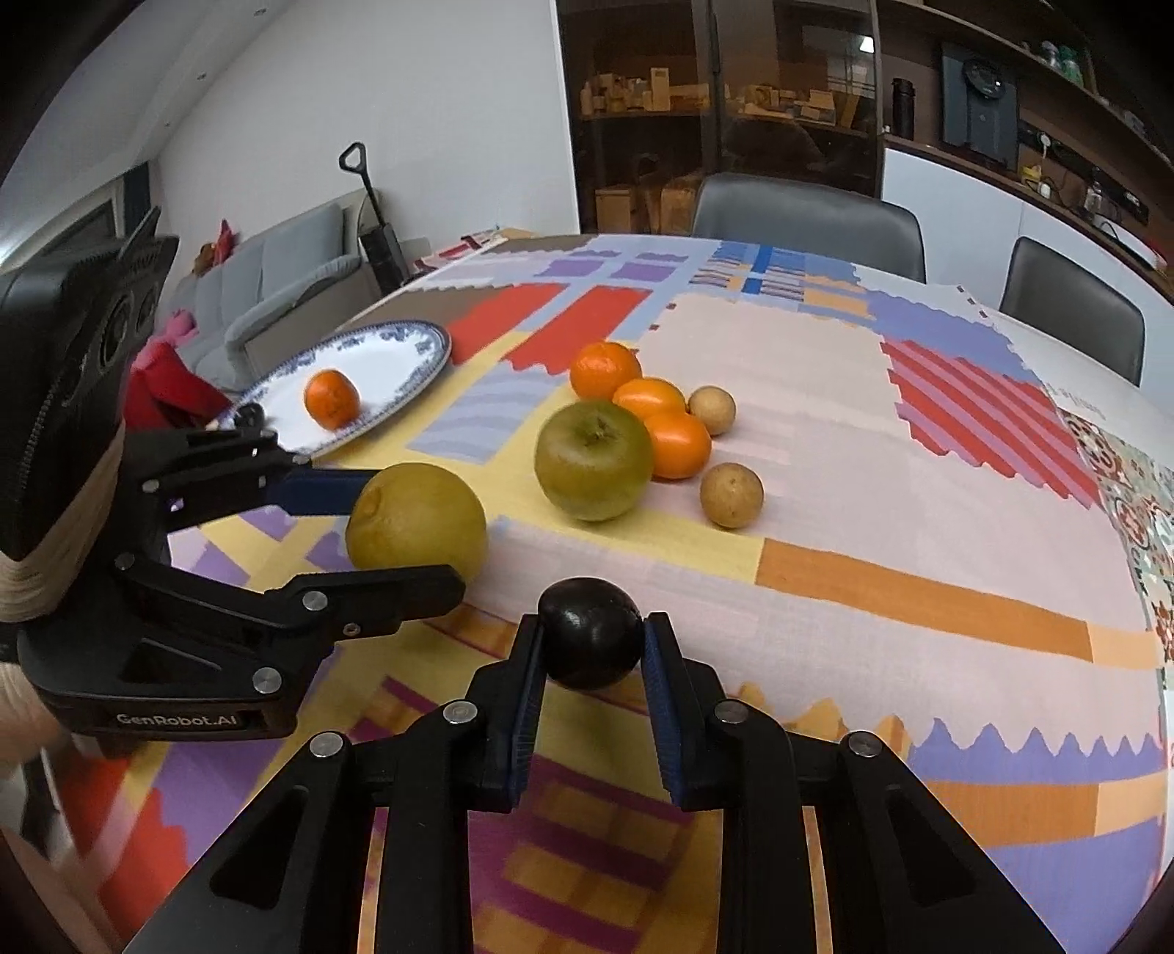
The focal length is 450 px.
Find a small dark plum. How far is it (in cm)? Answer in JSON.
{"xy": [591, 633], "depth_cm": 10.5}
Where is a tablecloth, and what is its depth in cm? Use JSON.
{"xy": [844, 470], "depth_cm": 20.6}
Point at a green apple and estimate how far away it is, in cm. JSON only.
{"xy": [595, 461], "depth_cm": 16.5}
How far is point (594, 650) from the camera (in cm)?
10.4
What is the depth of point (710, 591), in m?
0.17
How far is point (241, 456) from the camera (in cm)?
13.3
